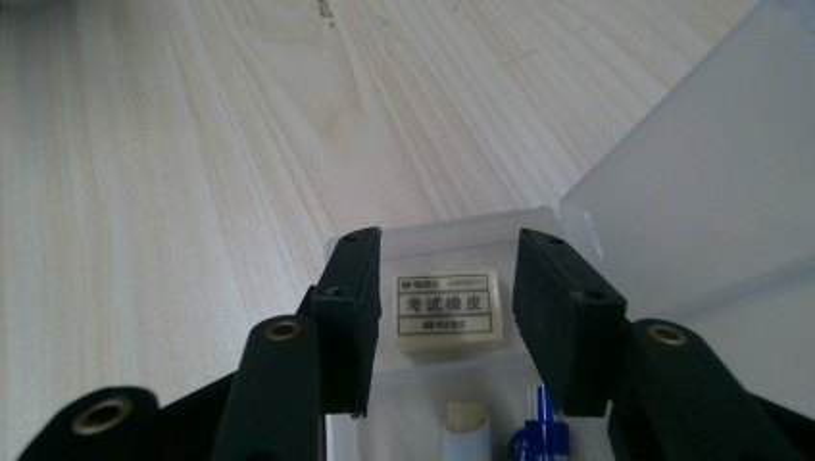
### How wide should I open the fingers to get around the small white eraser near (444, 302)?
31mm

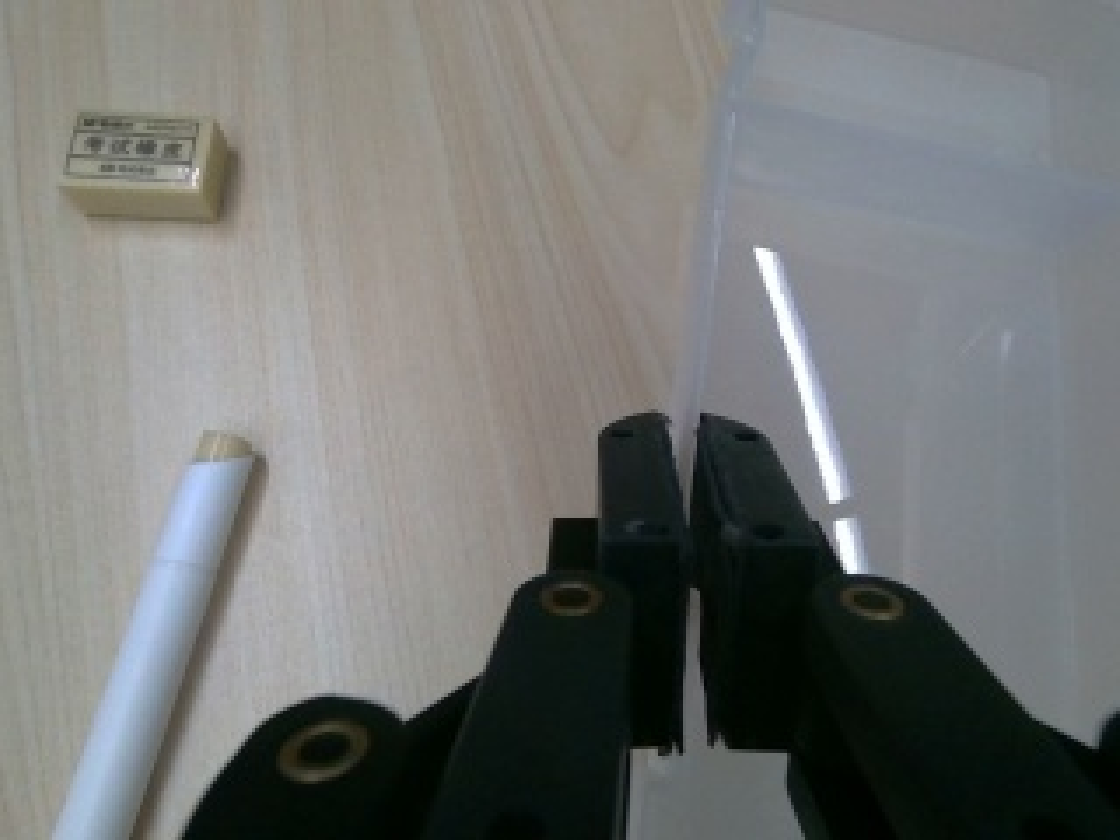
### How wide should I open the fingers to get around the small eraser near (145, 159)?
23mm

